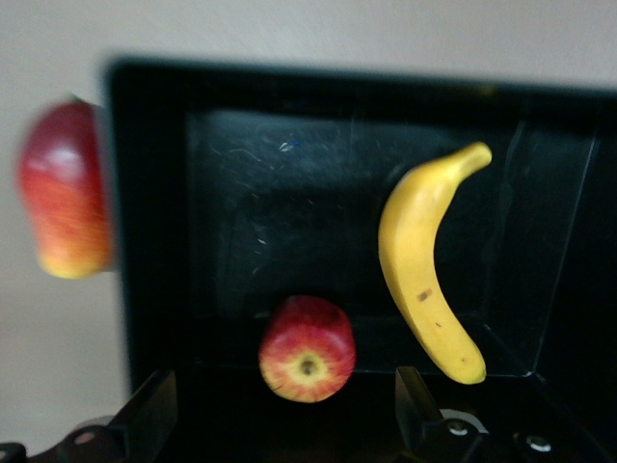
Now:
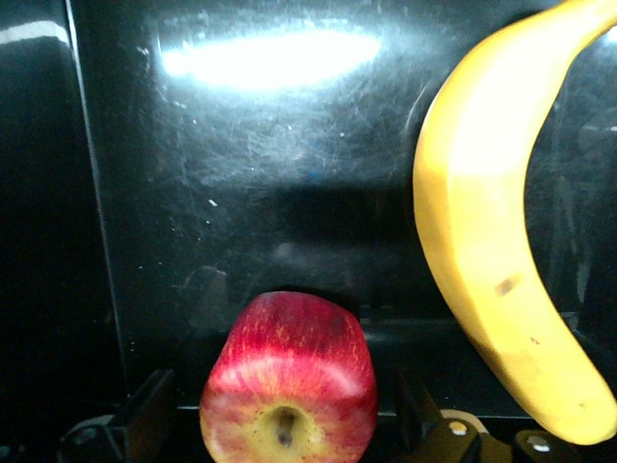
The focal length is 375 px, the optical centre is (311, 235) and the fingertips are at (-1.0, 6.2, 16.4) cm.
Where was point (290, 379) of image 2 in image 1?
[312, 341]
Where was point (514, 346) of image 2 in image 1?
[427, 328]
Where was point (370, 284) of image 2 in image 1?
[350, 291]
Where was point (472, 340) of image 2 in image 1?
[407, 325]
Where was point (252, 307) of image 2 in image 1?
[286, 304]
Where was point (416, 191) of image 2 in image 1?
[379, 242]
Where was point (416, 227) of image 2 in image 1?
[380, 261]
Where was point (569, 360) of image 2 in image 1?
[456, 335]
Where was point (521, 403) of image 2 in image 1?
[432, 360]
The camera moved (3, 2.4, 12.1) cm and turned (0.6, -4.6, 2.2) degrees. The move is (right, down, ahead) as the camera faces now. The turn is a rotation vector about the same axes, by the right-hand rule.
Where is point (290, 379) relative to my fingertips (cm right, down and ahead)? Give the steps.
In image 1: (312, 341)
Lens distortion: small
Without the rotation = (312, 341) rotated by (-0.6, 4.6, -2.2) degrees = (346, 345)
Disparity in x = 346 - 290 = 56 px
Pixels from centre = 346 - 311 = 35 px
Depth = (focal length · move right - pixels from centre · move ahead) / disparity = (375 · 3 - 35 · 12.1) / 56 = (1125 - 423.5) / 56 = 701.5 / 56 = 12.5 cm
Right of the camera = (x - centre x) · depth / focal length = (290 - 311) · 12.5 / 375 = -0.7 cm
Down from the camera = (y - centre y) · depth / focal length = (379 - 235) · 12.5 / 375 = 4.8 cm
From the fingertips = (right, down, depth) - fingertips = (-0.7, 4.8, 12.5) - (-1.0, 6.2, 16.4) = (0.3, -1.4, -3.9) cm
Between the fingers? maybe
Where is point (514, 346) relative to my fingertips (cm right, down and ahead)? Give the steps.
In image 1: (427, 328)
Lens distortion: small
Without the rotation = (427, 328) rotated by (-0.6, 4.6, -2.2) degrees = (465, 330)
Disparity in x = 465 - 514 = -49 px
Pixels from centre = 465 - 311 = 154 px
Depth = (focal length · move right - pixels from centre · move ahead) / disparity = (375 · 3 - 154 · 12.1) / (-49) = (1125 - 1863.4) / (-49) = -738.4 / (-49) = 15.1 cm
Right of the camera = (x - centre x) · depth / focal length = (514 - 311) · 15.1 / 375 = 8.2 cm
Down from the camera = (y - centre y) · depth / focal length = (346 - 235) · 15.1 / 375 = 4.5 cm
From the fingertips = (right, down, depth) - fingertips = (8.2, 4.5, 15.1) - (-1.0, 6.2, 16.4) = (9.2, -1.7, -1.3) cm
Between the fingers? no
